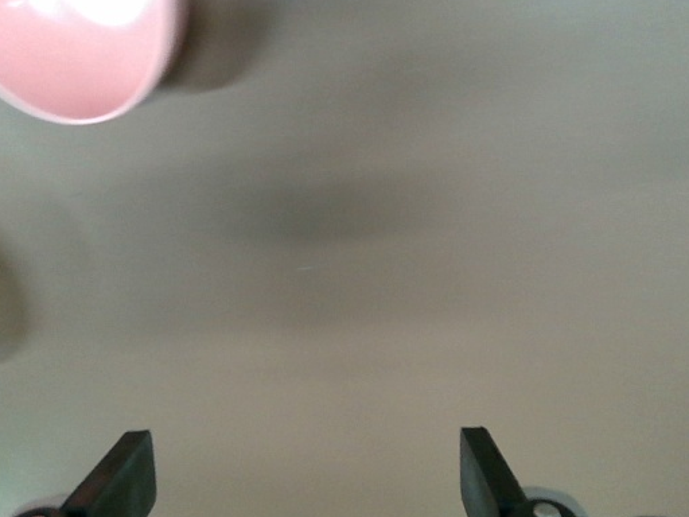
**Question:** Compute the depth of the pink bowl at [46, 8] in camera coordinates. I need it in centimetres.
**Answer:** Around 29.8 centimeters.

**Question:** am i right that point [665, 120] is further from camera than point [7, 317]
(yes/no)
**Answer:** No.

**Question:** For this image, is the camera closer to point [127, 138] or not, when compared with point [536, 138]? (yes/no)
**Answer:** No.

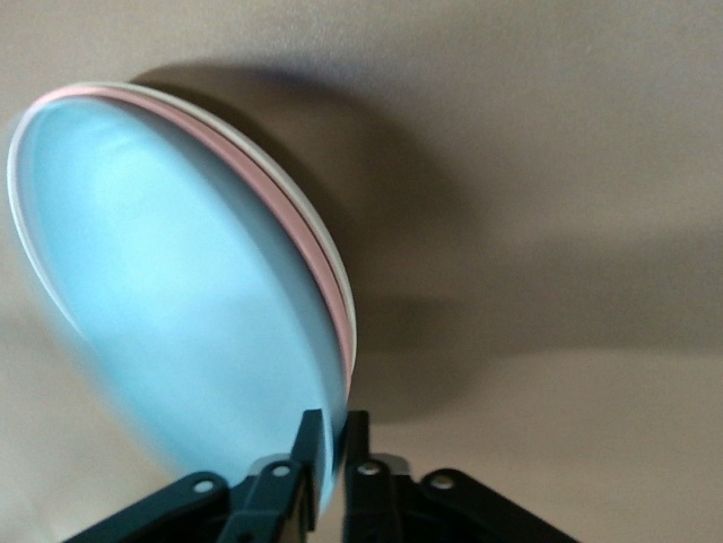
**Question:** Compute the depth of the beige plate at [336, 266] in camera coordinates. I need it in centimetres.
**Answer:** Around 15.1 centimeters.

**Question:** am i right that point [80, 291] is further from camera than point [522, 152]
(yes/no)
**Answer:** Yes.

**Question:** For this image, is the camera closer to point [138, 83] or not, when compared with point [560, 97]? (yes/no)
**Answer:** No.

